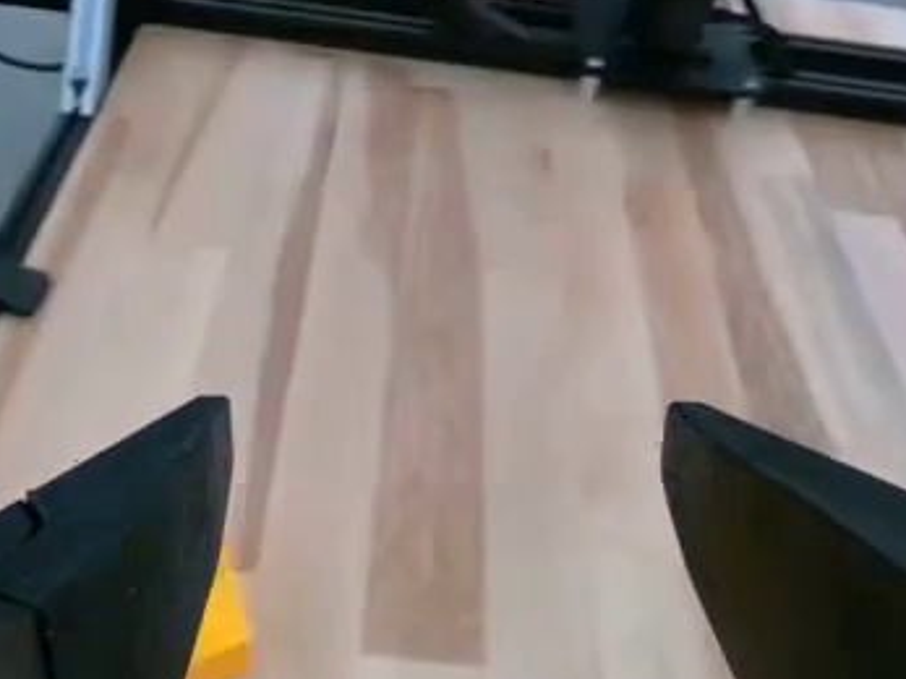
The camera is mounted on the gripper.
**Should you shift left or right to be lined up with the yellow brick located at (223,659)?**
Left.

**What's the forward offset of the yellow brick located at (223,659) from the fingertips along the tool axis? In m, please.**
About 0.132 m.

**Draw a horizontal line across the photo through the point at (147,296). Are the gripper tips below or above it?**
Below.

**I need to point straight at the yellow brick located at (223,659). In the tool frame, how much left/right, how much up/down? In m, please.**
Left 0.062 m and down 0.167 m.

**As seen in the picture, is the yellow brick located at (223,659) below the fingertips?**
Yes.

